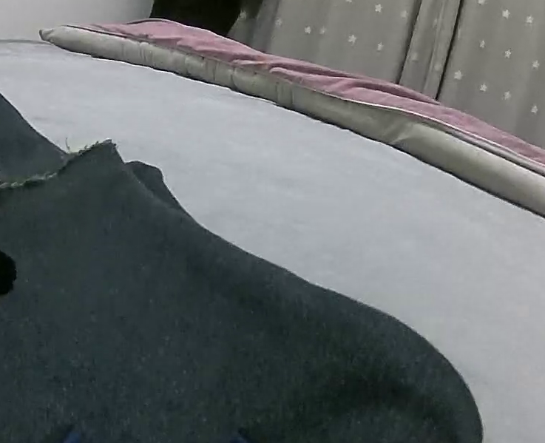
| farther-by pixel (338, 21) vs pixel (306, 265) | 2.07 m |
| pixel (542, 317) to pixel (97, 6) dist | 2.32 m |
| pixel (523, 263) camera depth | 0.54 m |
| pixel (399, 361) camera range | 0.16 m |
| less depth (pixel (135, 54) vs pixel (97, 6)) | pixel (135, 54) |
